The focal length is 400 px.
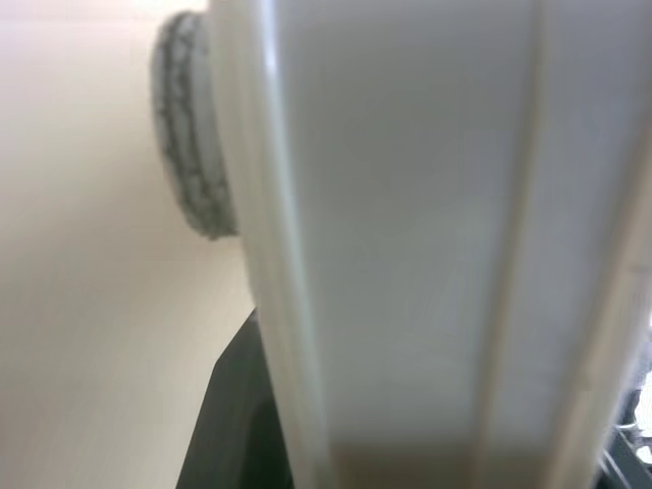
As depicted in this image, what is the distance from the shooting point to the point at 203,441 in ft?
0.185

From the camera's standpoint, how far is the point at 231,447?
0.055 m

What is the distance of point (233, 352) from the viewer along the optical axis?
0.215 feet

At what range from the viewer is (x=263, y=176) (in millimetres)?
48

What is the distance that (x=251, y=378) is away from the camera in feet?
0.202

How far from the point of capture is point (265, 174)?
47 millimetres

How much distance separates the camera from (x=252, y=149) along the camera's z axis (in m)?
0.047
